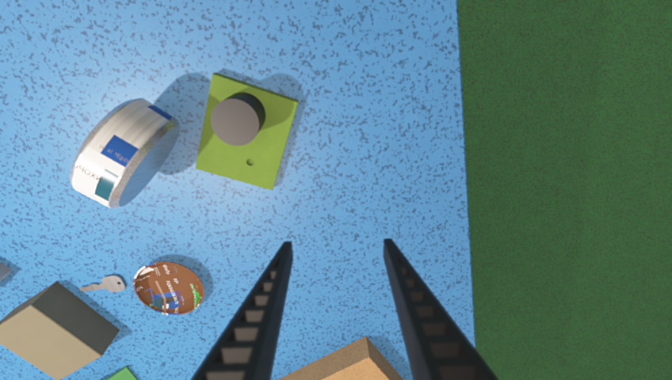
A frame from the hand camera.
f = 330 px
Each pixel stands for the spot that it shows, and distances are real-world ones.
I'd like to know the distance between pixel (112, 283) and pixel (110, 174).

19.9 centimetres.

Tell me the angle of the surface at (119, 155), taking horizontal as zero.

24 deg.

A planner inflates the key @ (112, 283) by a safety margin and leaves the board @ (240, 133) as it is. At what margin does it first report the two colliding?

16.4 centimetres.

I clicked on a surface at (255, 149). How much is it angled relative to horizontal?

0 deg.

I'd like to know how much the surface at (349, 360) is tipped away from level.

90 deg.

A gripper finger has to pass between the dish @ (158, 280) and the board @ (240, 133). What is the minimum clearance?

11.0 centimetres.

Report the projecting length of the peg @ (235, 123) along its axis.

3.4 centimetres.

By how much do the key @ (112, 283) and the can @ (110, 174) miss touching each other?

12.7 centimetres.

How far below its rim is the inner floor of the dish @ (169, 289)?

1.0 centimetres.

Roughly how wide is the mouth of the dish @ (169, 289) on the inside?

7.0 centimetres.

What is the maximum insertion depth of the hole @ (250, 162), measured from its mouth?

0.3 centimetres.

